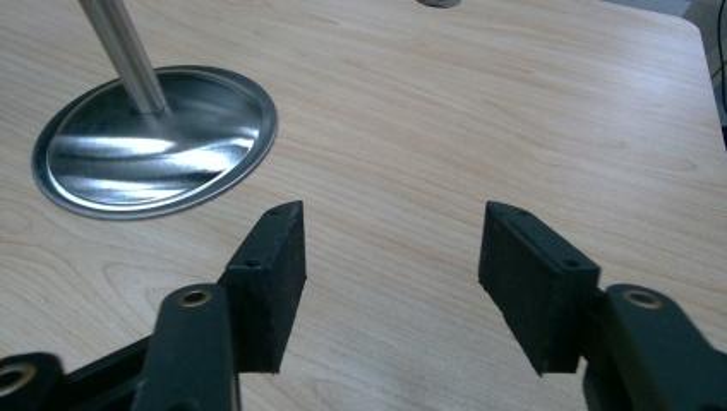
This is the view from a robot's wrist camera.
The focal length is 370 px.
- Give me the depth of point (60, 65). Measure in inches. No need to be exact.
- roughly 11 inches
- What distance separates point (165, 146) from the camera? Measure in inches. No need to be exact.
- roughly 9 inches
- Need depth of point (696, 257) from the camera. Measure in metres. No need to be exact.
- roughly 0.20 metres
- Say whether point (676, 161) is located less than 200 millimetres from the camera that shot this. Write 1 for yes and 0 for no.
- 0
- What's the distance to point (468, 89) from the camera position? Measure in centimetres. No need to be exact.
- roughly 28 centimetres
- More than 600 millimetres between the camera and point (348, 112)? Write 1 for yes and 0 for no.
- 0
